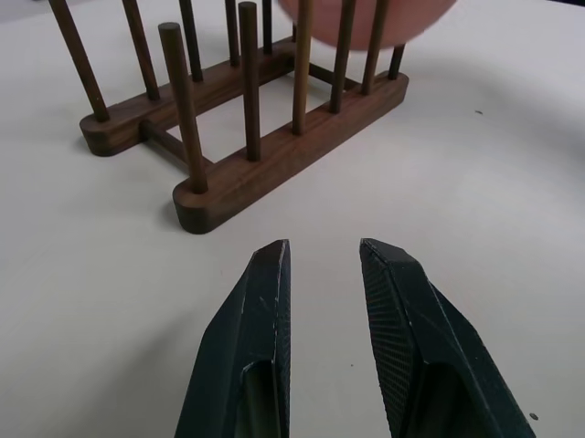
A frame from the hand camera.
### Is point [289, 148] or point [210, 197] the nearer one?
Point [210, 197].

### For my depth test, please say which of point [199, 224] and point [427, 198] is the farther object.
Point [427, 198].

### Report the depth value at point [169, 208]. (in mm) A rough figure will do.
194 mm.

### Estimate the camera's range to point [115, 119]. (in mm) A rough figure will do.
217 mm.

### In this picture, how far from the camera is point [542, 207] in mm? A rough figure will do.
207 mm.

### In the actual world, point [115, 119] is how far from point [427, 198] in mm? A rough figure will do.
192 mm.

